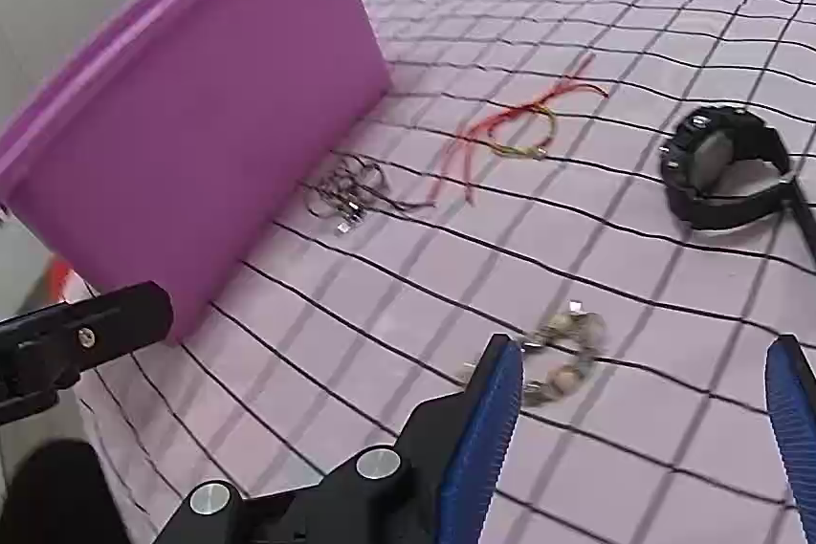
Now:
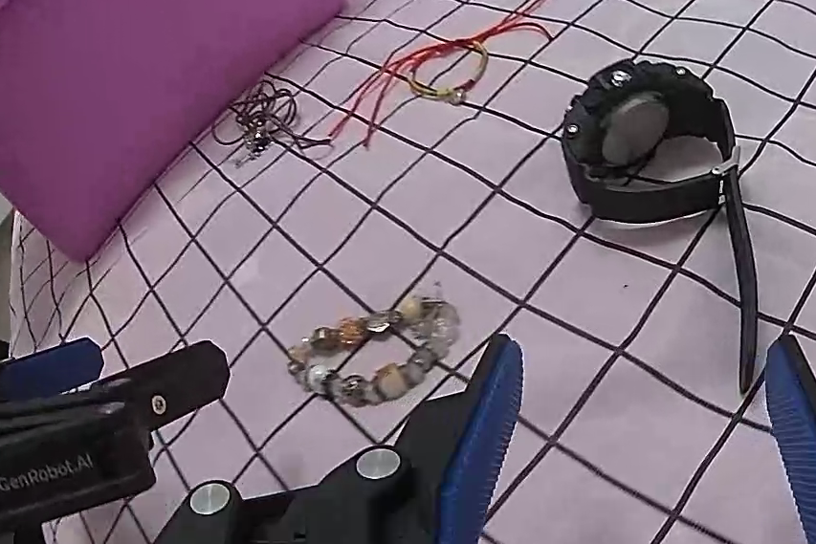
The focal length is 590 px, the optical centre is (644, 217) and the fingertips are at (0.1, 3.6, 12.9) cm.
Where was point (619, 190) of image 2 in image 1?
[712, 206]
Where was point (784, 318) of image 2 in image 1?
out of view
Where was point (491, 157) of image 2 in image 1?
[589, 197]
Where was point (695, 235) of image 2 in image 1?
[773, 231]
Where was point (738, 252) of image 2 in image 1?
[810, 237]
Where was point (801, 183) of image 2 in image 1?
out of view
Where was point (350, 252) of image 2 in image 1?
[487, 289]
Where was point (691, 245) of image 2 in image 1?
[772, 238]
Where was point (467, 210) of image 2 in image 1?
[583, 241]
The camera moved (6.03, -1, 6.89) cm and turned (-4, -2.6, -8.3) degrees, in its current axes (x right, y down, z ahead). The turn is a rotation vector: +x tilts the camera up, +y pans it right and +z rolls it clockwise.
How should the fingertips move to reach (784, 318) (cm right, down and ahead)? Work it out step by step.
Match in image 1: out of view, so can't triangulate
Estimated depth ~ 20.1 cm
Right of the camera = (x - centre x) * depth / focal length = (784 - 644) * 20.1 / 590 = 4.8 cm
Down from the camera = (y - centre y) * depth / focal length = (318 - 217) * 20.1 / 590 = 3.4 cm
From the fingertips = (right, down, depth) - fingertips = (4.8, 3.4, 20.1) - (0.1, 3.6, 12.9) = (4.7, -0.2, 7.2) cm
Would closing now pinch that exact spot? no
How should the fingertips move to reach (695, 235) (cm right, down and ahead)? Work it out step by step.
Match in image 1: (773, 231)
Lens distortion: small
Without the rotation = (773, 231) rotated by (4, 2.6, 8.3) degrees = (801, 210)
Parallax in x = 801 - 695 = 106 px
Pixels from centre = 801 - 644 = 157 px
Depth = (focal length * move right - pixels from centre * move ahead) / parallax = (590 * 6.03 - 157 * 6.89) / 106 = (3557.7 - 1081.73) / 106 = 2475.97 / 106 = 23.4 cm
Right of the camera = (x - centre x) * depth / focal length = (695 - 644) * 23.4 / 590 = 2.0 cm
Down from the camera = (y - centre y) * depth / focal length = (235 - 217) * 23.4 / 590 = 0.7 cm
From the fingertips = (right, down, depth) - fingertips = (2.0, 0.7, 23.4) - (0.1, 3.6, 12.9) = (1.9, -2.9, 10.5) cm
Would closing now pinch that exact spot? no
